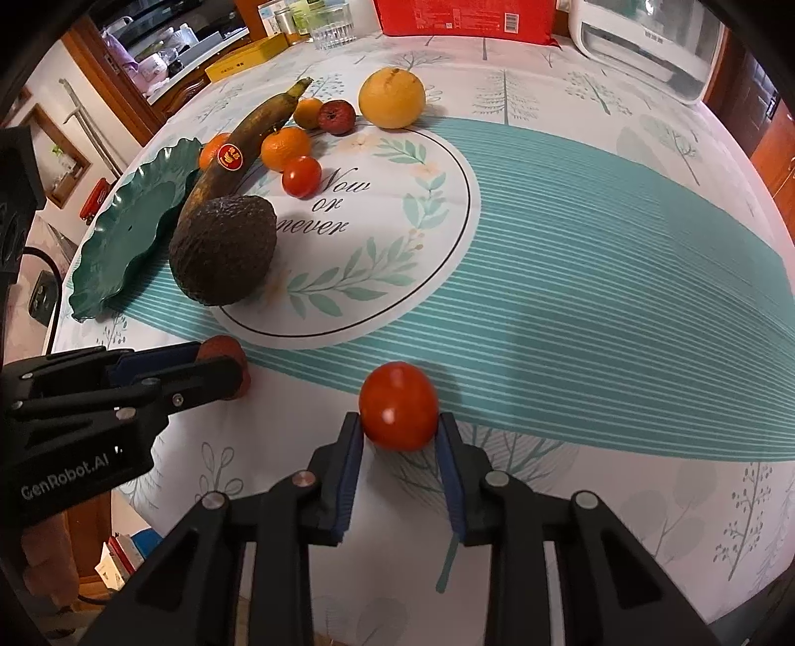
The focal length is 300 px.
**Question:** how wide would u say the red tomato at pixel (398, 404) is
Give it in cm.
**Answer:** 3cm

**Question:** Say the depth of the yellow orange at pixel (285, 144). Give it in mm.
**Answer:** 179mm

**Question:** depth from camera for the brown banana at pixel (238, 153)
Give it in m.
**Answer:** 0.18m

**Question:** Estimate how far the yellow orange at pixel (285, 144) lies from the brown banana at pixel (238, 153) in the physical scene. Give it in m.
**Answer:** 0.04m

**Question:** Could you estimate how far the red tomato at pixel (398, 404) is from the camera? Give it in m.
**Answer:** 0.11m

